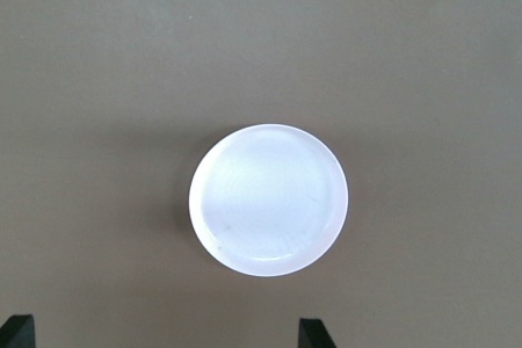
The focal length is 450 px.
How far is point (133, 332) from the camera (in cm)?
58.2
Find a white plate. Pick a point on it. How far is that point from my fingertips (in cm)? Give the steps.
Where the fingertips would meet: pixel (170, 328), depth ≈ 16.4 cm
White plate: pixel (268, 191), depth ≈ 53.9 cm
Forward = object depth − fingertip depth = 53.9 − 16.4 = 37.5 cm
Right of the fingertips ≈ 9.3 cm
Down from the fingertips ≈ -2.8 cm
Total distance = √(forward² + right² + down²) = √(37.5² + 9.3² + (-2.8)²) = 38.7 cm
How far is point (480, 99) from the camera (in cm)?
51.7
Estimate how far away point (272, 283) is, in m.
0.566
